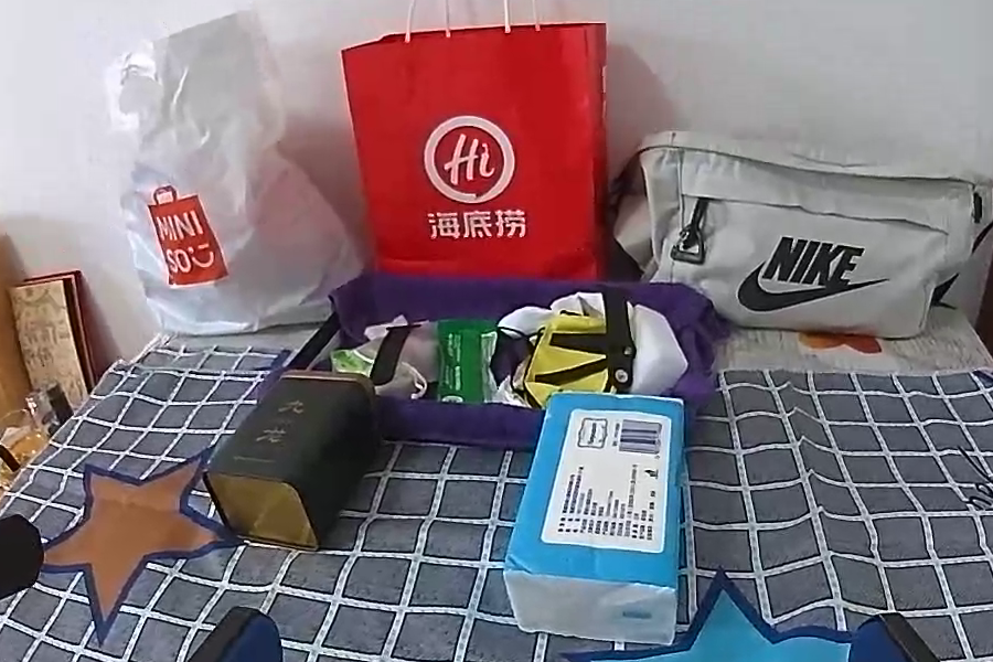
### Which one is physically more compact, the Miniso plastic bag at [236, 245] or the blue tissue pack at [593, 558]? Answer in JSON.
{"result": "blue tissue pack"}

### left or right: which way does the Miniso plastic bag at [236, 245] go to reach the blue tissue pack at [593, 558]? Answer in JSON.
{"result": "right"}

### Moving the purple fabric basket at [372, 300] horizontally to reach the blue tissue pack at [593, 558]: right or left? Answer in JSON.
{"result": "right"}

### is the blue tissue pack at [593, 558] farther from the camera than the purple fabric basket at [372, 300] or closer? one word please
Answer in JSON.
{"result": "closer"}

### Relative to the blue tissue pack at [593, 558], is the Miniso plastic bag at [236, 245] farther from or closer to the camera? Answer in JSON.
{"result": "farther"}

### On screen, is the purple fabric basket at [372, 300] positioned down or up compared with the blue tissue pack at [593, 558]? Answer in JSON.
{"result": "up"}

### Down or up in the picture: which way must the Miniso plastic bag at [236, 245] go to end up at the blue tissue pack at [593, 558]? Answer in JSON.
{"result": "down"}

